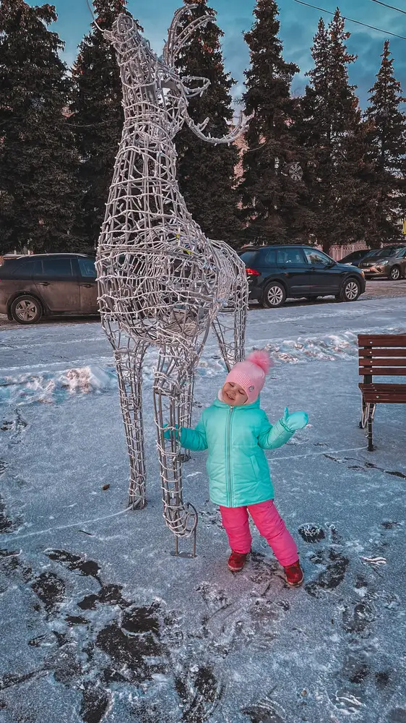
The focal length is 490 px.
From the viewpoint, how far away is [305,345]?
6.87 m

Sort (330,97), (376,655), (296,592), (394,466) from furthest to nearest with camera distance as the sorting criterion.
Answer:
(330,97) > (394,466) > (296,592) > (376,655)

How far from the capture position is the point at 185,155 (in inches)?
815

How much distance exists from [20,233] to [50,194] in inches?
70.7

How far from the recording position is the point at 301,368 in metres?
6.13

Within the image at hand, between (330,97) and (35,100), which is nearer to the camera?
(35,100)

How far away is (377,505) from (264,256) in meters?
10.1

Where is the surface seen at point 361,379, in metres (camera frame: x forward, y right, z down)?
(5.65, 1.82, 0.20)

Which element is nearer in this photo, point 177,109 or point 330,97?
point 177,109

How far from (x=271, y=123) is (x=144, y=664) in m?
25.2

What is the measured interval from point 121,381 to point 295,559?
130 cm

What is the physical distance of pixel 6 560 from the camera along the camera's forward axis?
2.41 metres

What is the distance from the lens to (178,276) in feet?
7.95

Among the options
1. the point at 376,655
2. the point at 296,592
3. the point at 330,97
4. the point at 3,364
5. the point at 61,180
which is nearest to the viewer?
the point at 376,655

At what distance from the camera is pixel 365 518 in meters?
2.73

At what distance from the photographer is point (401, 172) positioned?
2775cm

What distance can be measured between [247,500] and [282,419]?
1.31 ft

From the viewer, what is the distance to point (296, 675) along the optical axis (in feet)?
5.67

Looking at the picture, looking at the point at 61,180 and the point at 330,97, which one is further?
the point at 330,97

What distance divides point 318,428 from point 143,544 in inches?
81.3

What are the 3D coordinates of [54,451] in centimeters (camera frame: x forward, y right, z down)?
(370, -111, 67)

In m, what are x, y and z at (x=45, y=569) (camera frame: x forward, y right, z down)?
(2.34, -0.75, 0.98)

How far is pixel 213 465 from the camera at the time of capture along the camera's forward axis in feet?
7.34
